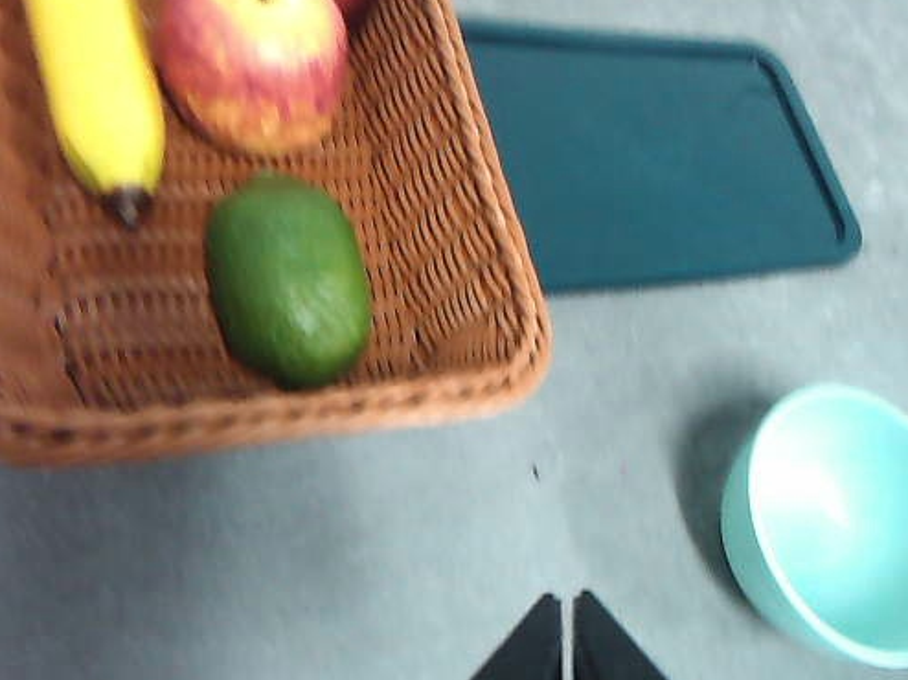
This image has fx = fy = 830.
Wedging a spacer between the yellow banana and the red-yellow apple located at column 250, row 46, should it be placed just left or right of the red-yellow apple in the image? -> left
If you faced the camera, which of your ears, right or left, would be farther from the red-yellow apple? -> left
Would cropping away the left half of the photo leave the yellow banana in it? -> no
